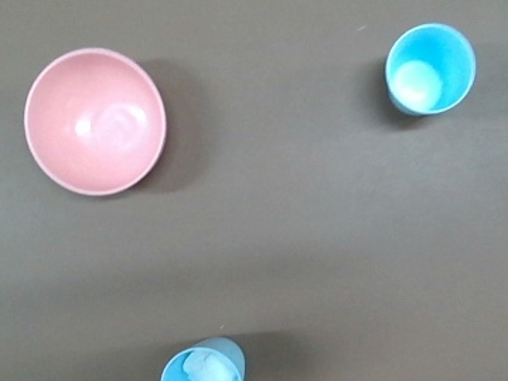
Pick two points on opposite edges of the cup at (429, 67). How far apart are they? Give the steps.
Physical size ≈ 8.4 cm
Edge pixels: (420, 26), (440, 112)
Size in pixels = √((440 - 420)² + (112 - 26)²) = 88 px
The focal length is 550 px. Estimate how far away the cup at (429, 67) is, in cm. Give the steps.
Distance from the camera = focal length · physical size / size in pixels = 550 · 8.4 / 88 = 52.5 cm
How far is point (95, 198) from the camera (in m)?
0.57
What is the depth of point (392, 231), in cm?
57.0
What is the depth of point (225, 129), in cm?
56.4
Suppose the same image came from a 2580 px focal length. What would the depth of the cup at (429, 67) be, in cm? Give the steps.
Distance from the camera = focal length · physical size / size in pixels = 2580 · 8.4 / 88 = 246.3 cm
